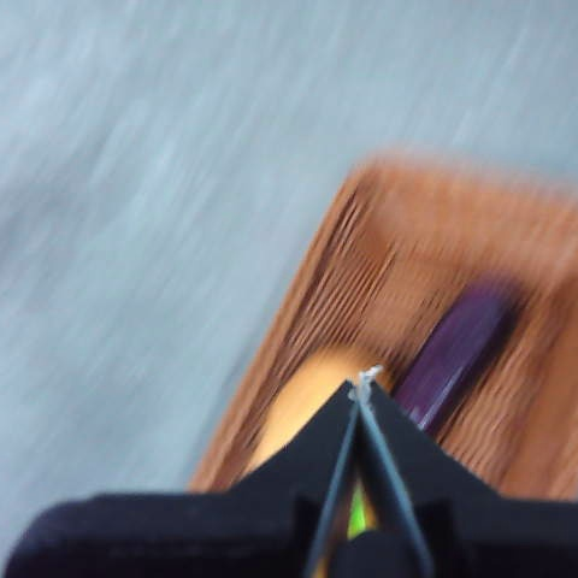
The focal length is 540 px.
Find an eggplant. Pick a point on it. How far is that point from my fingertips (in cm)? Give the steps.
Where the fingertips would meet: at (365, 391), depth ≈ 13.4 cm
Eggplant: at (467, 340), depth ≈ 33.5 cm
Forward = object depth - fingertip depth = 33.5 - 13.4 = 20.1 cm
Right of the fingertips ≈ 6.3 cm
Down from the fingertips ≈ 0.7 cm
Distance = sqrt(forward^2 + right^2 + down^2) = sqrt(20.1^2 + 6.3^2 + 0.7^2) = 21.1 cm
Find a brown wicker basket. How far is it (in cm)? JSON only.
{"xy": [411, 229], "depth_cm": 39.6}
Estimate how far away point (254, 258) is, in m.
0.44
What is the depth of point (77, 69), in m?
0.57
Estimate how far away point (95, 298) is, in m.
0.45
